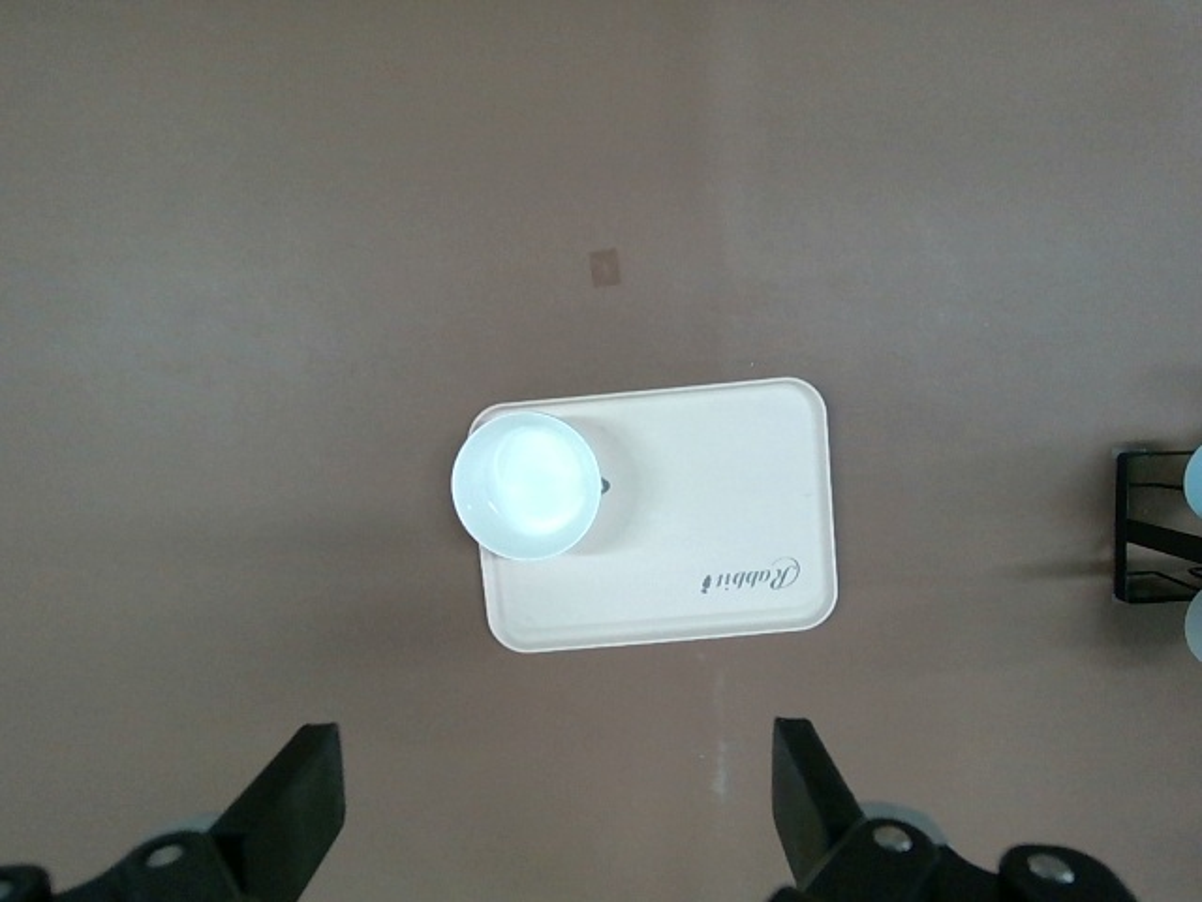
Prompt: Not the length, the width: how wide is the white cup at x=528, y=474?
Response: roughly 12cm

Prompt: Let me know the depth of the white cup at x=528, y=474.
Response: Maybe 61cm.

